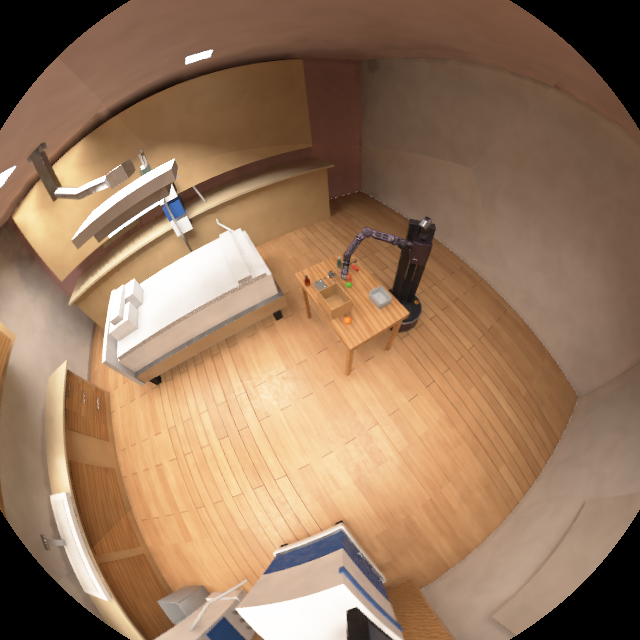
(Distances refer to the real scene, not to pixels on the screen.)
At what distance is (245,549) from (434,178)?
5452mm

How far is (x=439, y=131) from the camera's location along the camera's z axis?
6.938 feet

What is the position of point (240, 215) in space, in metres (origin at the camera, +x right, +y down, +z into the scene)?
(-1.232, -1.620, 3.068)

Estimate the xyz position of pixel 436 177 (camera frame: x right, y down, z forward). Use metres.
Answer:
(1.852, -2.266, 2.725)

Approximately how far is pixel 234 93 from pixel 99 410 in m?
4.615

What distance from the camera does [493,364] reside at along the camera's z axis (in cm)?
216.3

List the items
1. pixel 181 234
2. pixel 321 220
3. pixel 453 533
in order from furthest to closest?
1. pixel 321 220
2. pixel 181 234
3. pixel 453 533

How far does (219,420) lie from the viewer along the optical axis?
2117mm

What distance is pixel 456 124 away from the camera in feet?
5.940

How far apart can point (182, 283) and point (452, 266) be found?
150.90 inches

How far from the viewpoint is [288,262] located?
10.993ft

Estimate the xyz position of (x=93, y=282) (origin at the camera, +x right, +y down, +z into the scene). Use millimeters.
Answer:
(-3489, -578, 2152)

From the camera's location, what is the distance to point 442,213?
10.001 feet

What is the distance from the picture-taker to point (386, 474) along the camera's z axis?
1.713 metres

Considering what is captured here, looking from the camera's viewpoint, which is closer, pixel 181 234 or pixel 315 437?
pixel 315 437

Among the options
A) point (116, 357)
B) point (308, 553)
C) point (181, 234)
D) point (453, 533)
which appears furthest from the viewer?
point (181, 234)

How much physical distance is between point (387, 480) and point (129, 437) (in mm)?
3217

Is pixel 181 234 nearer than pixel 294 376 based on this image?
No

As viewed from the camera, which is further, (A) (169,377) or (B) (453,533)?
(A) (169,377)

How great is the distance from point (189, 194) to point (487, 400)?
5.158m

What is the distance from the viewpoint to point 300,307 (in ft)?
9.371

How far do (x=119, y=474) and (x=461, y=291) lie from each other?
5.476 meters

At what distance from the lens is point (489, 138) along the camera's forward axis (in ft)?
5.115
